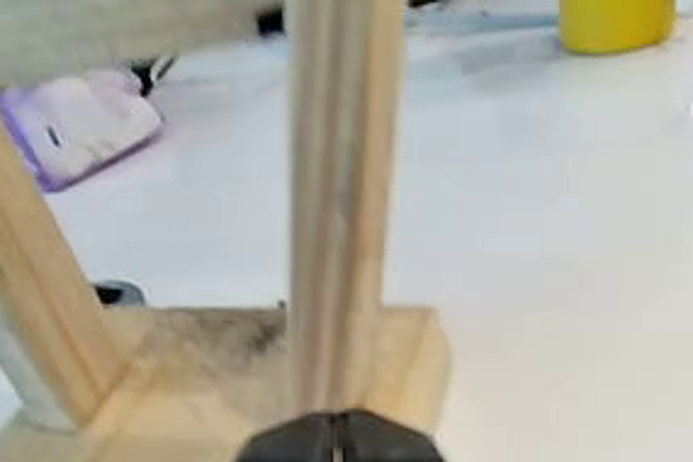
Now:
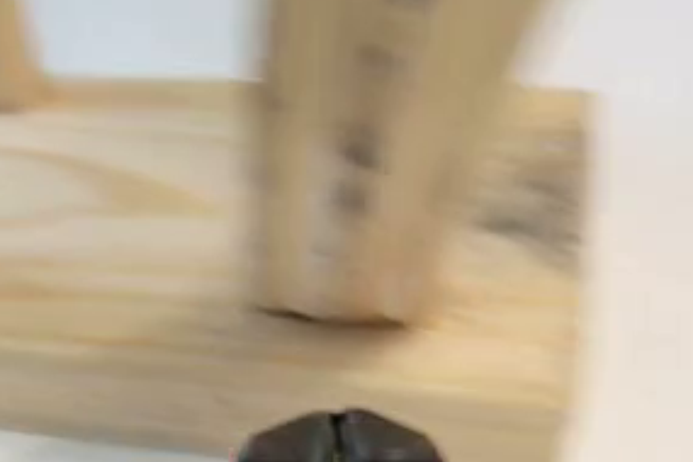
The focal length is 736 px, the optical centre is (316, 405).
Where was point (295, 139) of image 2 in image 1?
moved
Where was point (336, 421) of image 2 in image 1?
on the gripper
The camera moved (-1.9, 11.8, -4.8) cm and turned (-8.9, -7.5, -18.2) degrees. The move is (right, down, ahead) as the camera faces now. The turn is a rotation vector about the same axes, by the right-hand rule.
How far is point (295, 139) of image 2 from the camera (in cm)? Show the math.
Match in image 1: it moved, so can't triangulate
Estimated depth ≈ 11.6 cm
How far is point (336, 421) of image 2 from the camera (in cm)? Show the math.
Match in image 1: it moves with the camera, so can't triangulate
Estimated depth ≈ 9.4 cm
